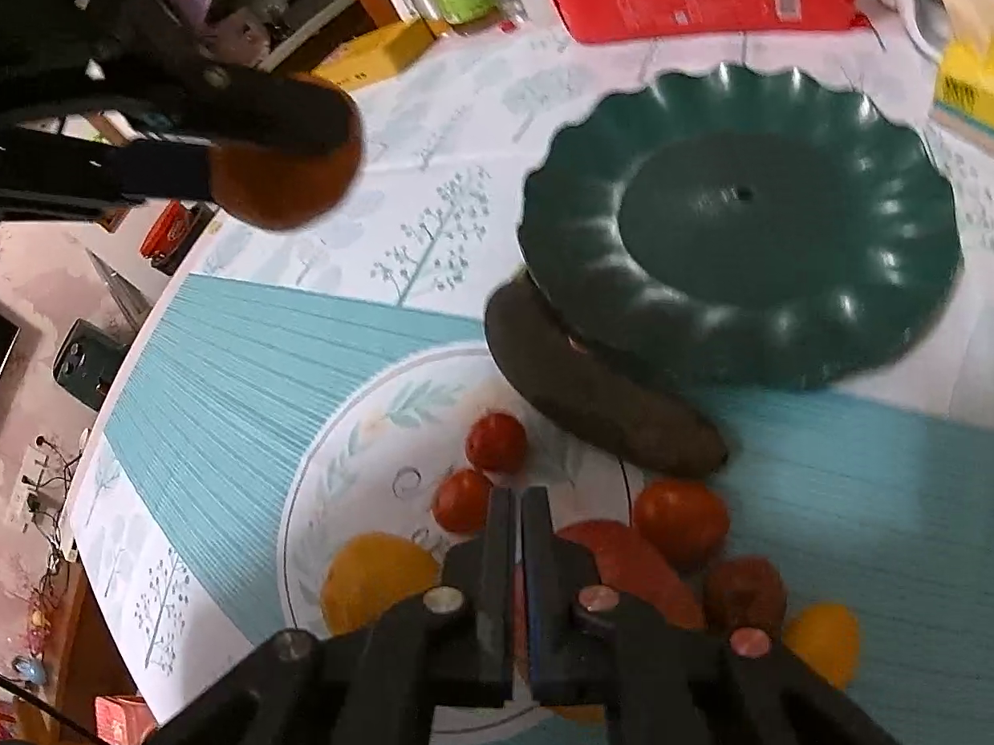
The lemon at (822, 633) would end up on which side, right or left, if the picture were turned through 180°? Left.
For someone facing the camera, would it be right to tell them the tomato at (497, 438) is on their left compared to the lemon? No.
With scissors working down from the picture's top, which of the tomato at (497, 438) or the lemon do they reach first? The tomato.
